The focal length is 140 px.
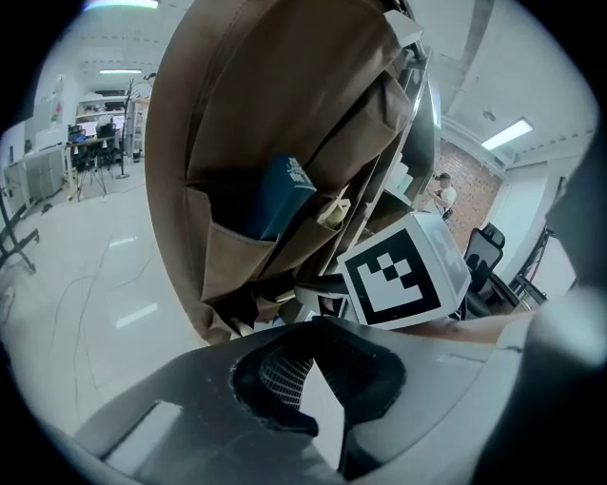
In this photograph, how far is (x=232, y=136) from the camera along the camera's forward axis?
83 millimetres

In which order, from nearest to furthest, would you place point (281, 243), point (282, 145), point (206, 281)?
point (282, 145), point (206, 281), point (281, 243)

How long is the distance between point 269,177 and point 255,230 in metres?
0.04

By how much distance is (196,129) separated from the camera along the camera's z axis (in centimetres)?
7.1

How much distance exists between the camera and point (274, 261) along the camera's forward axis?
232 millimetres

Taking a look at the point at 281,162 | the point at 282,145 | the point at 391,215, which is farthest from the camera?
the point at 391,215

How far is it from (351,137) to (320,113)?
0.05 metres

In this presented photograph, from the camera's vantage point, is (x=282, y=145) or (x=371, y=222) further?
(x=371, y=222)

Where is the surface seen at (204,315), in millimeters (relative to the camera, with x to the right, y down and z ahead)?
(-187, 136, 221)

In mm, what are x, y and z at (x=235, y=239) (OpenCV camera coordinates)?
(-51, -3, 103)

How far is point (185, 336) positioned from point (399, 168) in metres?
0.98

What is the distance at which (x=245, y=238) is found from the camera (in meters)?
0.10

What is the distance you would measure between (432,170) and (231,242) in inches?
38.80

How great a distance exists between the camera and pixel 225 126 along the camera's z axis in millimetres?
76

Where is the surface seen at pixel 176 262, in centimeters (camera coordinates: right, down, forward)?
(-15.1, 2.4, 13.8)

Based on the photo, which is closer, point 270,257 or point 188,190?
point 188,190

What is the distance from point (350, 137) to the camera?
126 mm

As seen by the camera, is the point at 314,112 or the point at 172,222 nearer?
the point at 314,112

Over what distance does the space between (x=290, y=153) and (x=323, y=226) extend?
92 mm

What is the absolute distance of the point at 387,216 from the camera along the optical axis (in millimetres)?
839

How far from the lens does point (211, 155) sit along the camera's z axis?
0.09 meters

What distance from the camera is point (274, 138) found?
99 millimetres

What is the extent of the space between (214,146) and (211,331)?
38.3 cm
